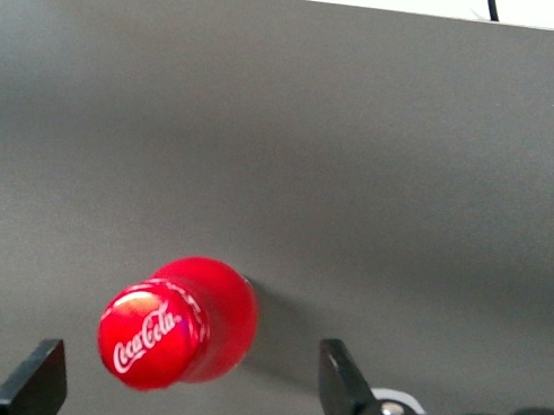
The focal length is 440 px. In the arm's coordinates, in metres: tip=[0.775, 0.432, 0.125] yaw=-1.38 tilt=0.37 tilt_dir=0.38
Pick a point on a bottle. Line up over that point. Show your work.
Bottle: at (181, 326)
Going straight down, the gripper lands at: (187, 347)
Gap right in the image ~ 0.005 m
Gap up in the image ~ 0.010 m
Image right, in the arm's axes = (cos(yaw), sin(yaw)) = (cos(-1.38), sin(-1.38)) = (0.190, -0.982)
Image up, in the arm's axes = (-sin(yaw), cos(yaw)) = (0.982, 0.190)
Move = gap right * image right + gap up * image up = 0.005 * (0.190, -0.982) + 0.010 * (0.982, 0.190) = (0.011, -0.003) m
Goal = tip + move = (0.775, 0.432) + (0.011, -0.003) = (0.786, 0.429) m
Distance to move = sqrt(0.011**2 + (-0.003)**2) = 0.011 m
Lined up before the move (within 0.02 m)? 0.011 < 0.02, so yes
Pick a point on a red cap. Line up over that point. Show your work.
Red cap: at (154, 326)
Going straight down, the gripper lands at: (187, 347)
Gap right in the image ~ -0.001 m
Gap up in the image ~ 0.010 m
Image right, in the arm's axes = (cos(yaw), sin(yaw)) = (cos(-1.38), sin(-1.38)) = (0.190, -0.982)
Image up, in the arm's axes = (-sin(yaw), cos(yaw)) = (0.982, 0.190)
Move = gap right * image right + gap up * image up = -0.001 * (0.190, -0.982) + 0.010 * (0.982, 0.190) = (0.010, 0.003) m
Goal = tip + move = (0.775, 0.432) + (0.010, 0.003) = (0.785, 0.435) m
Distance to move = sqrt(0.010**2 + 0.003**2) = 0.010 m
Lined up before the move (within 0.02 m)? 0.010 < 0.02, so yes
